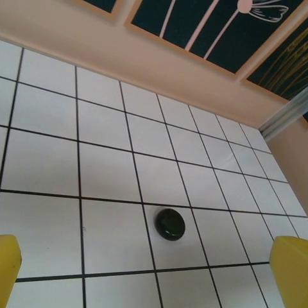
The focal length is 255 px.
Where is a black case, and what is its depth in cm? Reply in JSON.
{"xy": [169, 223], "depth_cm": 37.4}
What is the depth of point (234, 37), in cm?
56.8
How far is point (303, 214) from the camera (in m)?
0.634
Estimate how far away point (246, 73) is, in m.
0.658
